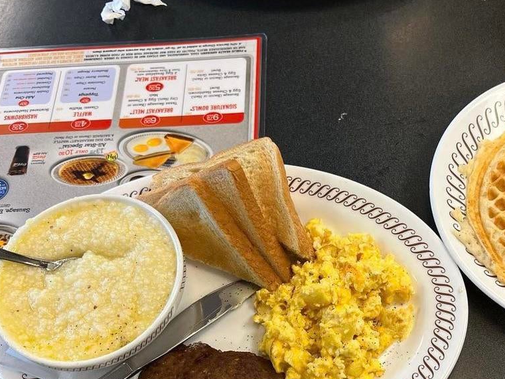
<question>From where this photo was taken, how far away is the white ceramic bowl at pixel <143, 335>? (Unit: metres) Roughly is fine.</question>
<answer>~0.43 metres</answer>
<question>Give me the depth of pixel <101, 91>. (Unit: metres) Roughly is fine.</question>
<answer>~0.64 metres</answer>
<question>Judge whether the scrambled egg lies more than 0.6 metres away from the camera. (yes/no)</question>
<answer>no</answer>
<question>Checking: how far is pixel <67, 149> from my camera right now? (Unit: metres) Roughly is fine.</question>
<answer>~0.61 metres</answer>
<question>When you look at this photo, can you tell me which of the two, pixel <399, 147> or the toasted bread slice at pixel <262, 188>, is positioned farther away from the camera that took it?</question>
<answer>pixel <399, 147></answer>
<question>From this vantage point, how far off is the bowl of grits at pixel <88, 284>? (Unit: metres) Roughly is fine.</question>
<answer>~0.44 metres</answer>
